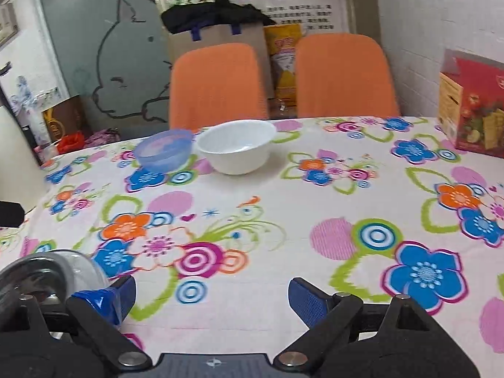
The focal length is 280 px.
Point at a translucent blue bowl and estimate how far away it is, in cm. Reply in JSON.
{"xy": [163, 155], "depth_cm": 38.4}
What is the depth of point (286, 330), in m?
0.19
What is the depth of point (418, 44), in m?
0.63
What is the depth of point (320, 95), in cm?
81.6
